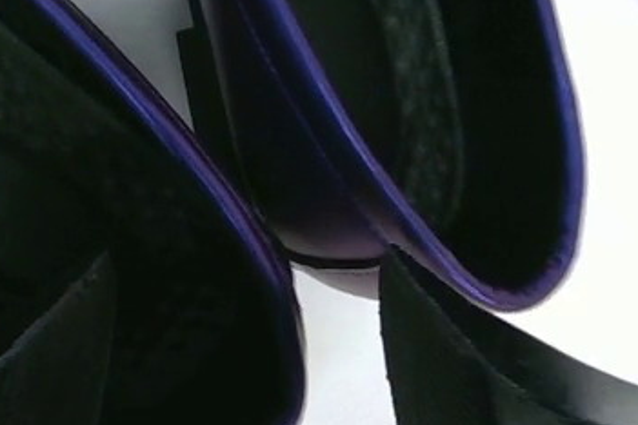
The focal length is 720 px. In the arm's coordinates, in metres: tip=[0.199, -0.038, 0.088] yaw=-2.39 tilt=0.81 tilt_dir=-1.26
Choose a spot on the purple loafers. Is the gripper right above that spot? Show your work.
Purple loafers: at (255, 98)
Going straight down, the gripper lands at: (240, 262)
Gap right in the image ≈ 0.014 m
Gap up in the image ≈ 0.033 m
Image right, in the arm's axes = (cos(yaw), sin(yaw)) = (cos(-2.39), sin(-2.39)) = (-0.731, -0.683)
Image up, in the arm's axes = (-sin(yaw), cos(yaw)) = (0.683, -0.731)
Move = gap right × image right + gap up × image up = 0.014 × (-0.731, -0.683) + 0.033 × (0.683, -0.731) = (0.012, -0.034) m
New position = tip + move = (0.199, -0.038) + (0.012, -0.034) = (0.211, -0.072) m
Length of the move = √(0.012² + (-0.034)²) = 0.036 m
Lined up (within 0.02 m)? 0.036 ≥ 0.02, so no
